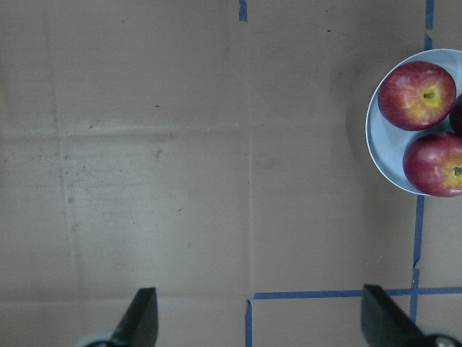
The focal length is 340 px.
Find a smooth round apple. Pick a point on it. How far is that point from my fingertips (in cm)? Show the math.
Where the fingertips would meet: pixel (257, 295), depth ~ 16.0 cm
Smooth round apple: pixel (417, 92), depth ~ 36.4 cm
Forward = object depth - fingertip depth = 36.4 - 16.0 = 20.4 cm
Right of the fingertips ~ 19.0 cm
Down from the fingertips ~ -14.8 cm
Distance = sqrt(forward**2 + right**2 + down**2) = sqrt(20.4**2 + 19.0**2 + (-14.8)**2) = 31.6 cm
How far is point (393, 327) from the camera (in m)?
0.115
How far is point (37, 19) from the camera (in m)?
0.420
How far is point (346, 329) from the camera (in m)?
0.486
